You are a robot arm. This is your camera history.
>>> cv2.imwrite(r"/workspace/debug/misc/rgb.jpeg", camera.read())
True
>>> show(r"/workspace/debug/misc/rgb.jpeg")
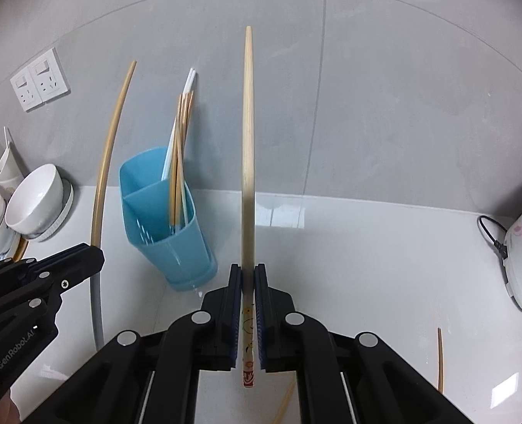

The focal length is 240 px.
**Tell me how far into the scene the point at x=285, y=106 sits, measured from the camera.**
27.8 centimeters

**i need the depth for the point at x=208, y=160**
36.2 centimeters

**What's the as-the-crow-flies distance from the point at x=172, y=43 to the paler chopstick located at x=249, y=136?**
20.6 centimeters

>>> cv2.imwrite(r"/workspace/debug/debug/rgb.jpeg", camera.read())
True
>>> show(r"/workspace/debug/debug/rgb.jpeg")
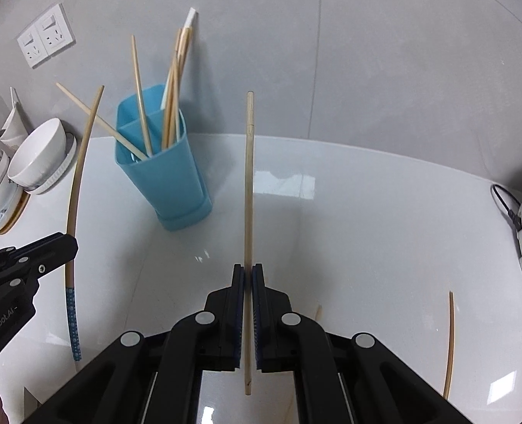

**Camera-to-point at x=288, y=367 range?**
6.7 centimeters

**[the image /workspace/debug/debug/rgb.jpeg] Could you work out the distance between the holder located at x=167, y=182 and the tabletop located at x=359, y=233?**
24.1 centimeters

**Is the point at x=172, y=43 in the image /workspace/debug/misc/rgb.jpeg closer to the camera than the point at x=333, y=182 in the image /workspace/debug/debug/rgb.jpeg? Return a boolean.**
True

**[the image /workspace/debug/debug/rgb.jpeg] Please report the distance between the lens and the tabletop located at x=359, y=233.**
29.0 centimeters

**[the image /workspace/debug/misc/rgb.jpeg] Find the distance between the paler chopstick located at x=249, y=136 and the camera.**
12.5 centimeters

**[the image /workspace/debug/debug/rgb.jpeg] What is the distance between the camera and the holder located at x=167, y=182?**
22.9 centimeters

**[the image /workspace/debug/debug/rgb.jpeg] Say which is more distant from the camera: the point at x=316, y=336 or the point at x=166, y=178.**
The point at x=166, y=178

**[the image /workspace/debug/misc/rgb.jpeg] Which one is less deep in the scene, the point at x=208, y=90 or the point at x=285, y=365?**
The point at x=285, y=365

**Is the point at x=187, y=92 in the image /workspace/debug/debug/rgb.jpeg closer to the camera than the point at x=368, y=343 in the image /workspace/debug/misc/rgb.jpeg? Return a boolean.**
False

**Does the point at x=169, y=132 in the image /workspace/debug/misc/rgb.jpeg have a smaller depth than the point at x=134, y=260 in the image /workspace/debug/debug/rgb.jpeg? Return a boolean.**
False

